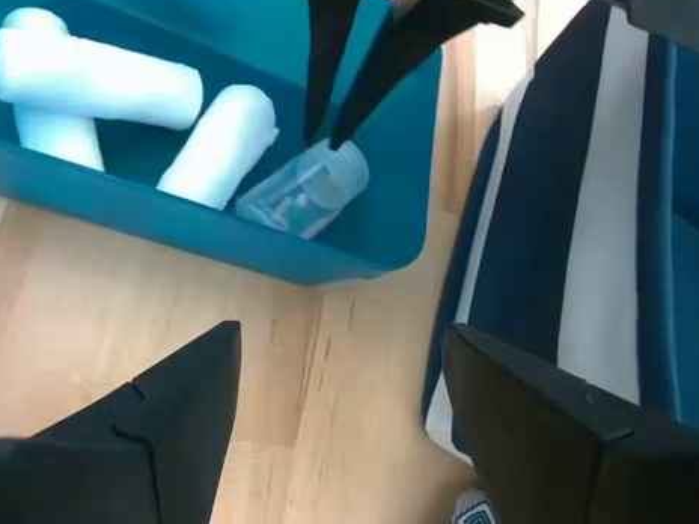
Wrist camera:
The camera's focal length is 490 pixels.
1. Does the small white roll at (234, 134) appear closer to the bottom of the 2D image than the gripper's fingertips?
No.
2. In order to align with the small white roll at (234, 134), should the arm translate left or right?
Left.
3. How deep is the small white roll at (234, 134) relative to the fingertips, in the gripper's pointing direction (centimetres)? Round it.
~13 centimetres.
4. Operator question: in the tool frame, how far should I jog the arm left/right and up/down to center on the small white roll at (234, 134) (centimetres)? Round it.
4 centimetres left; 3 centimetres up.
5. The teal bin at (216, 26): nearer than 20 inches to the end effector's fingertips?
Yes.
